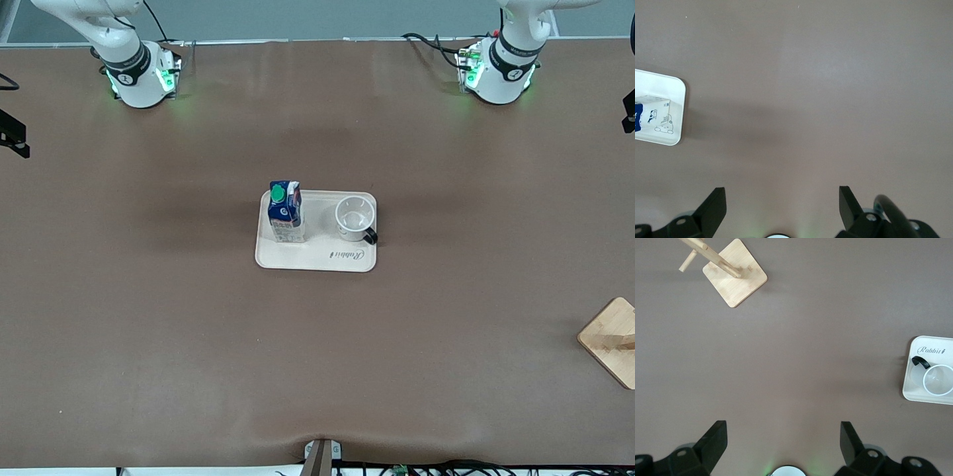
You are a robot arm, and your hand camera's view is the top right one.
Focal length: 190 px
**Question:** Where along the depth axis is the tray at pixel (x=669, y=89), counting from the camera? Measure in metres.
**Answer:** Approx. 0.583 metres

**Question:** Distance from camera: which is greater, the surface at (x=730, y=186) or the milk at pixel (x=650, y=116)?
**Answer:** The surface at (x=730, y=186)

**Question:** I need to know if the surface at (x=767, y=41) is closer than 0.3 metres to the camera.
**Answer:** No

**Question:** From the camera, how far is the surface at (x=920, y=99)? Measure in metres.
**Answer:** Approx. 0.592 metres

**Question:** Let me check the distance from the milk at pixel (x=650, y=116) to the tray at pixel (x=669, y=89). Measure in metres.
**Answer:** Approx. 0.107 metres

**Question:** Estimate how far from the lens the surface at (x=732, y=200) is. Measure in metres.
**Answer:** Approx. 0.658 metres

